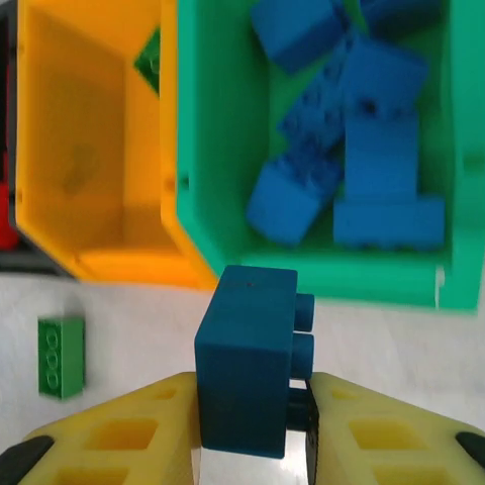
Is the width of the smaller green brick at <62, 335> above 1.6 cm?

yes

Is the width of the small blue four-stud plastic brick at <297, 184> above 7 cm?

no

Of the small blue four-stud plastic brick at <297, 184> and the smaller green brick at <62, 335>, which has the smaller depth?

The small blue four-stud plastic brick, I think.

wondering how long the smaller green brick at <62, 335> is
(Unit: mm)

around 65 mm

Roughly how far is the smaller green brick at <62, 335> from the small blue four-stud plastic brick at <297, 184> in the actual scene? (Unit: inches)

9.1 in

